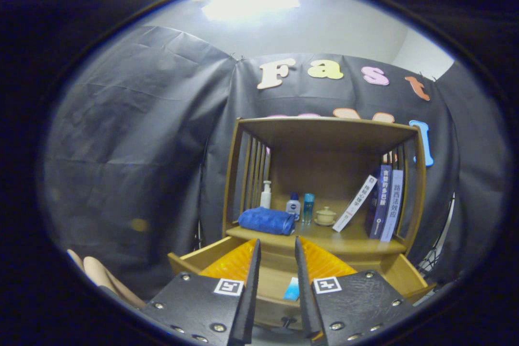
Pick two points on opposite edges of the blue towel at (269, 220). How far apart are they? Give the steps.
Real size ≈ 16.4 cm
Endpoints: (240, 215), (294, 225)
Apparent size = √((294 - 240)² + (225 - 215)²) = 55 px
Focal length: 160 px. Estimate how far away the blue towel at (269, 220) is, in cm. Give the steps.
Distance = focal length · real size / apparent size = 160 · 16.4 / 55 = 47.7 cm
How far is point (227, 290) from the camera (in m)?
0.06
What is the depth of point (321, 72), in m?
0.80
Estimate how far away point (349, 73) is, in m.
0.75
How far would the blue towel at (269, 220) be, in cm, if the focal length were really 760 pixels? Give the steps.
Distance = focal length · real size / apparent size = 760 · 16.4 / 55 = 226.6 cm
